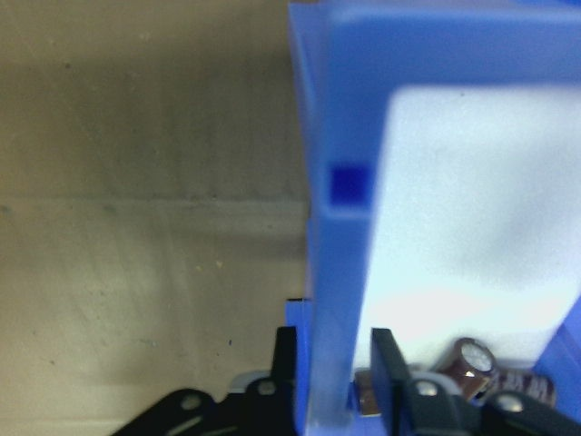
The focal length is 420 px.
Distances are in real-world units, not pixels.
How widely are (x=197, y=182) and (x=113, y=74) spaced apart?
69 millimetres

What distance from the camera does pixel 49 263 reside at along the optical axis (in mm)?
268

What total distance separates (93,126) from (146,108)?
0.030 metres

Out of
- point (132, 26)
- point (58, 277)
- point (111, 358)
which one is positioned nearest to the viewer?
point (132, 26)

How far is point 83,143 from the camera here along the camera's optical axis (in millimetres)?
221

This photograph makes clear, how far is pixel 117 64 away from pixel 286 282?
0.168 meters

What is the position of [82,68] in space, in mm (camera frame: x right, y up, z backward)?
(-100, 71, -199)

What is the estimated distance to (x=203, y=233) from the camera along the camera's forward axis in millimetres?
261

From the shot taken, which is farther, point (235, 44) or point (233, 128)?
point (233, 128)

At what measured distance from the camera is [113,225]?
0.253 metres

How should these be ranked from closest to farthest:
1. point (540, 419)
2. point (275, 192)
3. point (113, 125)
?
1. point (540, 419)
2. point (113, 125)
3. point (275, 192)

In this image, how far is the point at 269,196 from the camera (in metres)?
0.247

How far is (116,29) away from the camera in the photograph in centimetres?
19.0

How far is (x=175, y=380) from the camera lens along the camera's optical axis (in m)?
0.349

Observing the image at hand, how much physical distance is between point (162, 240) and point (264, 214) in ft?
0.219

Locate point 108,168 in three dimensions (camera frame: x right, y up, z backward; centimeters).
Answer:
(-10.2, 2.7, -23.1)

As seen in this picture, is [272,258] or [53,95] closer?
[53,95]

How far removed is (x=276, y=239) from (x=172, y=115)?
0.098 m

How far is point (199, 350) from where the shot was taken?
1.076 feet

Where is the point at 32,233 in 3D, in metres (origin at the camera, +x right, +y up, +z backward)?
(-0.158, -0.009, -0.253)

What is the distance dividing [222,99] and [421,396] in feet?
0.531

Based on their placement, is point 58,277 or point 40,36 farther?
point 58,277

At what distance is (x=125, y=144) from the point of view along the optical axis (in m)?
0.223
